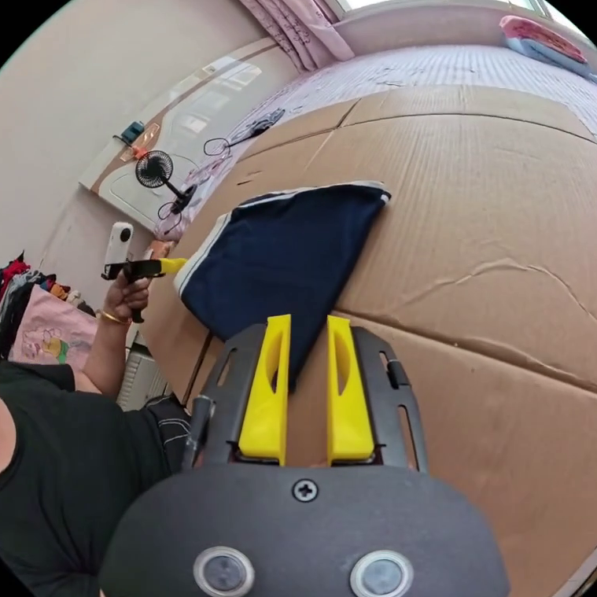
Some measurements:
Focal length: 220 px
nearer item, the spot at pixel (252, 207) vs the spot at pixel (143, 194): The spot at pixel (252, 207)
d(the spot at pixel (229, 175), the spot at pixel (491, 394)): 45.7 inches
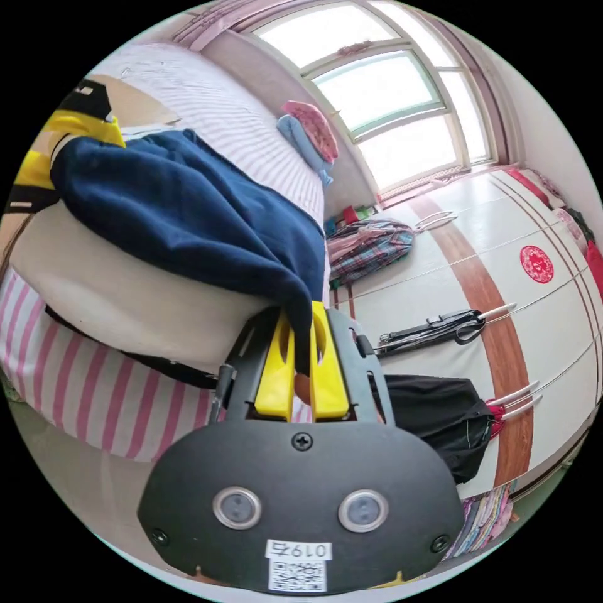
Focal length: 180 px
d(the spot at pixel (400, 277), the spot at pixel (407, 405)): 43.5 inches
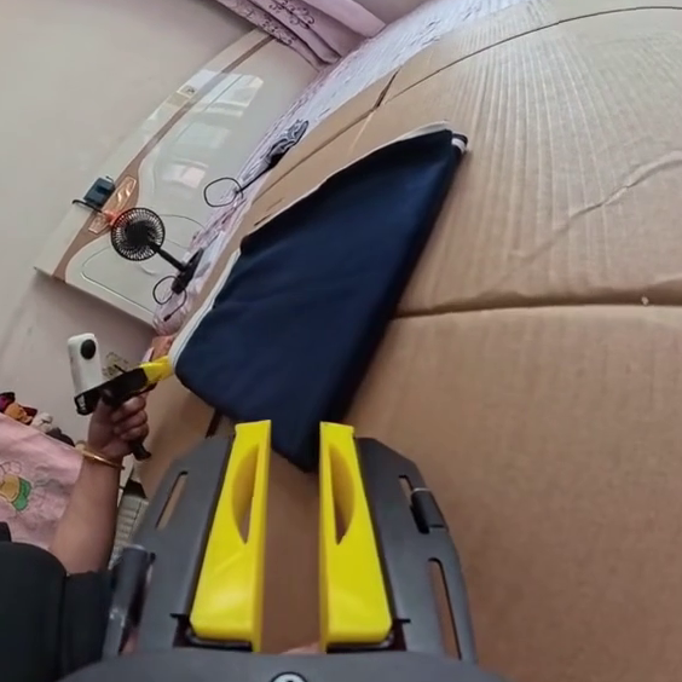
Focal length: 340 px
d(the spot at pixel (219, 159), the spot at pixel (457, 241)): 80.5 inches
